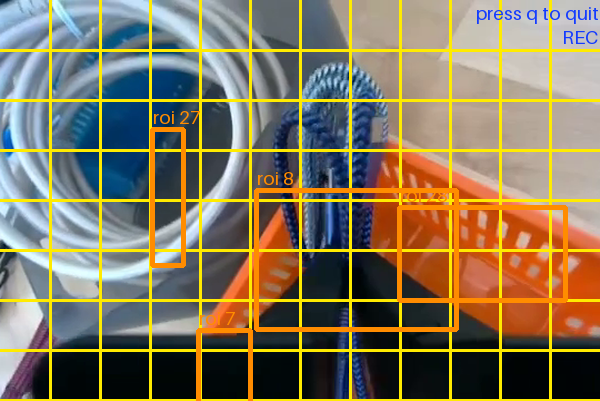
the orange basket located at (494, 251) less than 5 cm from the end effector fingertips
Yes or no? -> No
